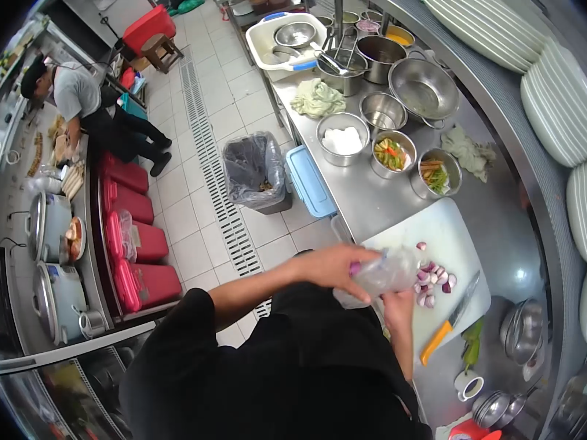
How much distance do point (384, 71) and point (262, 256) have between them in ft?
4.161

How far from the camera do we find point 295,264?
35.4cm

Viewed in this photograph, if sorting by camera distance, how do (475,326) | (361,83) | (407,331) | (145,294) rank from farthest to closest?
(145,294) → (361,83) → (475,326) → (407,331)

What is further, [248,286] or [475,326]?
[475,326]

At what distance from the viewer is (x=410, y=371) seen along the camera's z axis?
324 mm

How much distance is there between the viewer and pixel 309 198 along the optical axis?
105.9 centimetres

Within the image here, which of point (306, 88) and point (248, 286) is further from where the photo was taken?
point (306, 88)

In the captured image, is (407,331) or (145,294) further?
(145,294)

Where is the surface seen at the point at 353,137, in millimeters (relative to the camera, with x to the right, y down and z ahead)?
(175, -242, 619)

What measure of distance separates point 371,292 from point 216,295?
0.846ft

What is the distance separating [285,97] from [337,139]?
243 millimetres

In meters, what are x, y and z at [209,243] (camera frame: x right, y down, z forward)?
(-0.602, 0.168, 1.548)

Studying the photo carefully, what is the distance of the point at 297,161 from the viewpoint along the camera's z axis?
107.4 centimetres

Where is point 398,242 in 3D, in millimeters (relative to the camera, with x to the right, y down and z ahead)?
(273, 57, 545)

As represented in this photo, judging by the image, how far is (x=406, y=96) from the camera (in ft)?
1.979

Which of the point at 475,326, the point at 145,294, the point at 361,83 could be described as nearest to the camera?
the point at 475,326

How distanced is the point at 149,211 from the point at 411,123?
187.5 centimetres

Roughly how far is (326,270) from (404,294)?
0.156m

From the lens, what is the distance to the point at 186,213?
5.377 feet

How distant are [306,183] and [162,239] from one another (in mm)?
1248

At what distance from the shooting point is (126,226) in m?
1.101

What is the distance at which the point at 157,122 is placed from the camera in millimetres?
1855

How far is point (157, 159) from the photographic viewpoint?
169.1 centimetres
